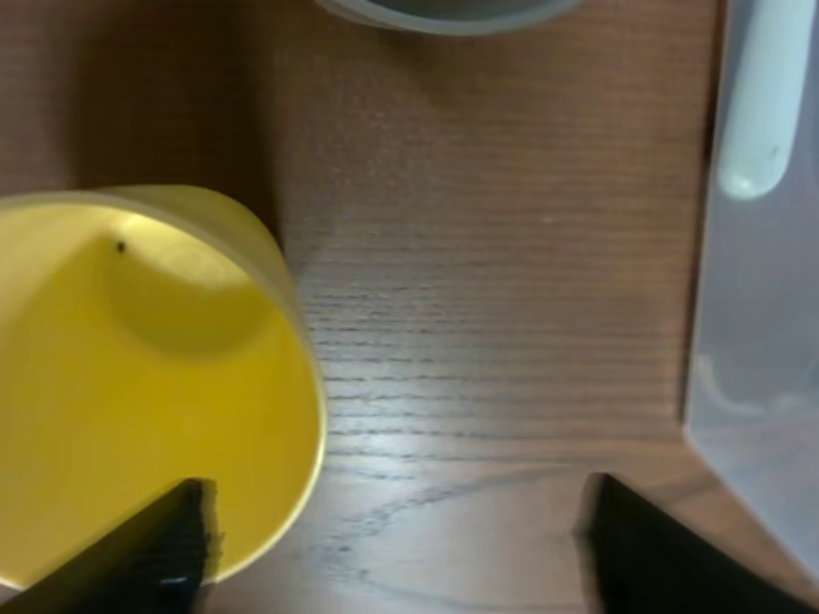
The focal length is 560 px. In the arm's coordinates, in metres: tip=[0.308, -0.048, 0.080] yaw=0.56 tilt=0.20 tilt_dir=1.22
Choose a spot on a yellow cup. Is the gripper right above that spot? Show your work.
Yellow cup: pixel (81, 365)
Going straight down, the gripper lands at: (337, 317)
Offset right in the image ≈ -0.068 m
Offset up in the image ≈ 0.003 m
Image right, in the arm's axes = (cos(yaw), sin(yaw)) = (cos(0.56), sin(0.56)) = (0.847, 0.531)
Image up, in the arm's axes = (-sin(yaw), cos(yaw)) = (-0.531, 0.847)
Move = offset right · image right + offset up · image up = -0.068 · (0.847, 0.531) + 0.003 · (-0.531, 0.847) = (-0.059, -0.034) m
Goal = tip + move = (0.308, -0.048) + (-0.059, -0.034) = (0.249, -0.082) m
Distance to move = √((-0.059)² + (-0.034)²) = 0.068 m
Lined up (within 0.02 m)? 0.068 ≥ 0.02, so no
